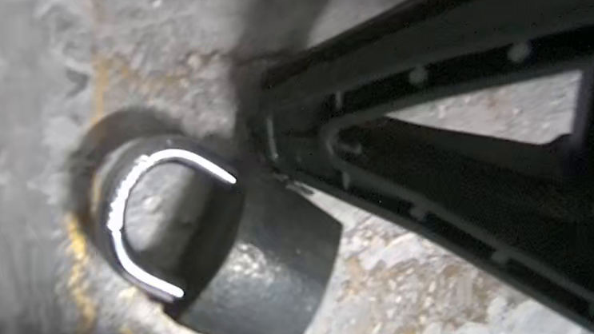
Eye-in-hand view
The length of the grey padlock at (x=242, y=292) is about five centimetres.
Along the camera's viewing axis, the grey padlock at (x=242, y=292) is ten centimetres out.
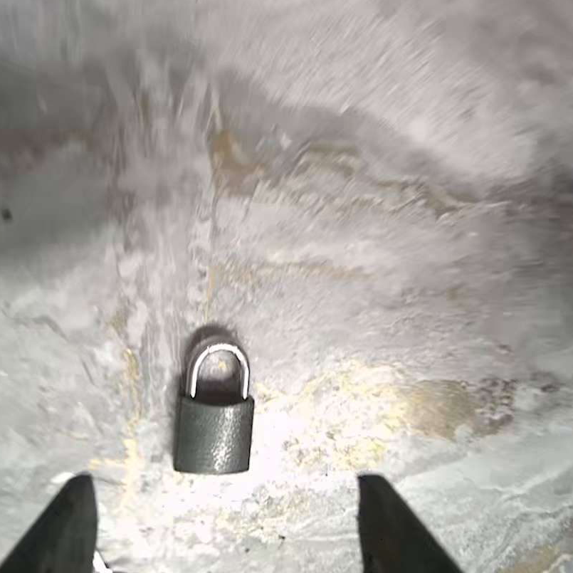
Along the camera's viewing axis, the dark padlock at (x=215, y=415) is nineteen centimetres out.
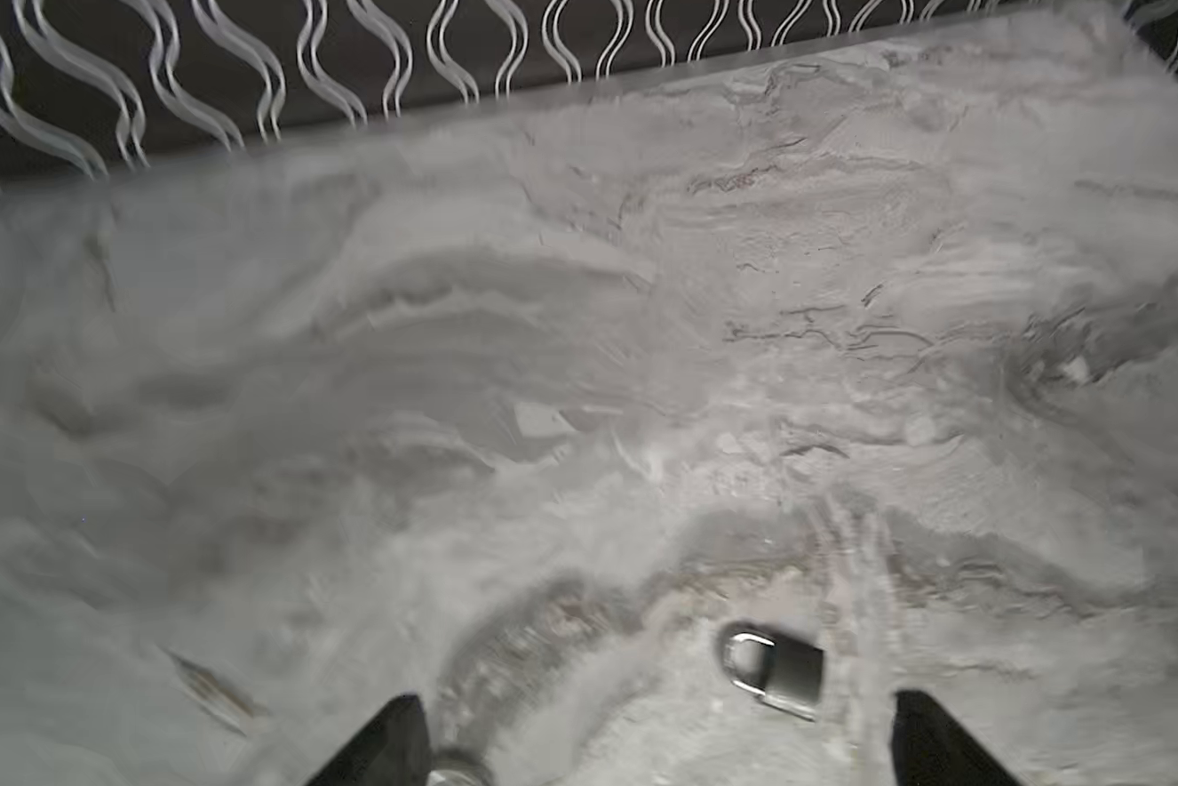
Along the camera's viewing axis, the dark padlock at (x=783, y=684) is thirty centimetres out.
